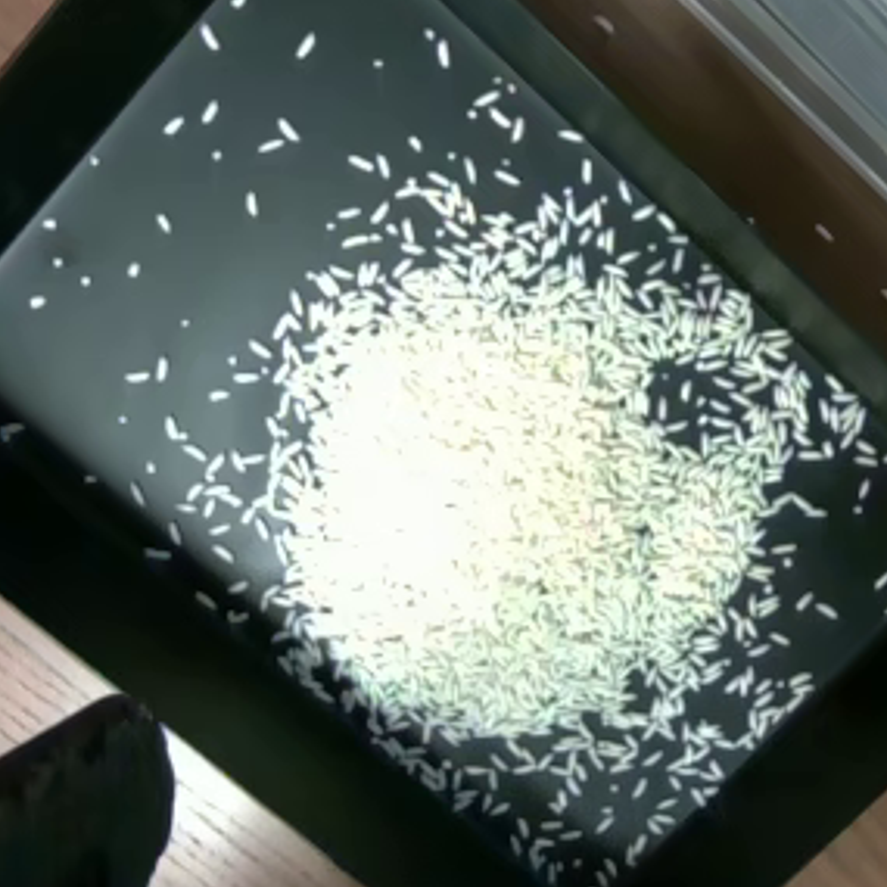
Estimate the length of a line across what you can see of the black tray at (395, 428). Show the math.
True size ≈ 27.9 cm
Endpoints: (3, 72), (836, 829)
Size in pixels = √((836 − 3)² + (829 − 72)²) = 1126 px
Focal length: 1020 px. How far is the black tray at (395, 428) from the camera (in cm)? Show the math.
Depth = focal length × true size / size in pixels = 1020 × 27.9 / 1126 = 25.3 cm
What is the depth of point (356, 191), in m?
0.263
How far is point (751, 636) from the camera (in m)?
0.289
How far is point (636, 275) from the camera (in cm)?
26.8
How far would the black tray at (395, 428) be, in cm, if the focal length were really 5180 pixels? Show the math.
Depth = focal length × true size / size in pixels = 5180 × 27.9 / 1126 = 128.3 cm
